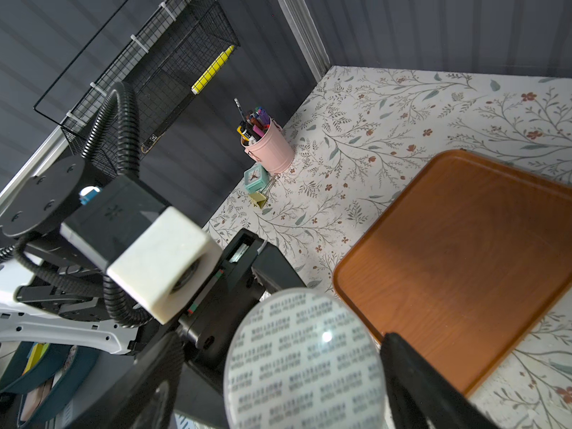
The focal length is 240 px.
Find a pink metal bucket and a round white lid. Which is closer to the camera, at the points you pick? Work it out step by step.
Pink metal bucket: pixel (272, 152), depth ≈ 59.9 cm
Round white lid: pixel (303, 371), depth ≈ 7.6 cm
Depths: 7.6 < 59.9
Closer to the camera: round white lid
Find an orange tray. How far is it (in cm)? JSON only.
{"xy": [487, 238], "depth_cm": 33.1}
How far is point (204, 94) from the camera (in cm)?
63.5
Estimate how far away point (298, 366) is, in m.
0.08
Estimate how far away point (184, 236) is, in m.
0.09
